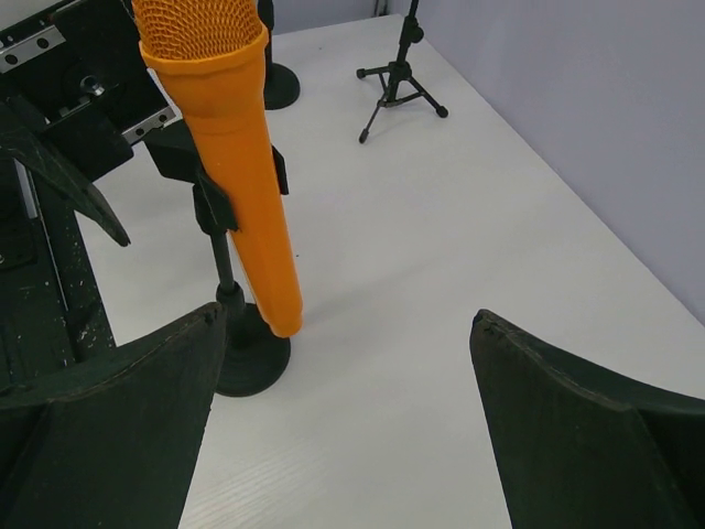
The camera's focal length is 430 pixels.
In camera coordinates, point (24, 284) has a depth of 0.494 m.
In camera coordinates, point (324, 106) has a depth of 0.728 m.
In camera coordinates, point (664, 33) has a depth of 0.518 m.
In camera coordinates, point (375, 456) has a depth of 0.452 m.
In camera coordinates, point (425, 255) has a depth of 0.596 m.
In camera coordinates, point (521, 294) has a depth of 0.583 m.
